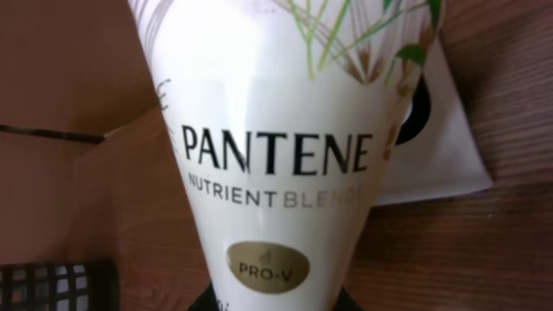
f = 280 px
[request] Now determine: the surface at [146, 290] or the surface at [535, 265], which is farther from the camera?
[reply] the surface at [146, 290]
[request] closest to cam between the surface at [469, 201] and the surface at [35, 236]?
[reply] the surface at [469, 201]
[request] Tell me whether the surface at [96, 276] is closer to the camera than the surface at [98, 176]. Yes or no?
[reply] yes
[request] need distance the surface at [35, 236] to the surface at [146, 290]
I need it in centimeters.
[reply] 51.9 centimetres
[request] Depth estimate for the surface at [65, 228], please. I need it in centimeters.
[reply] 70.7 centimetres
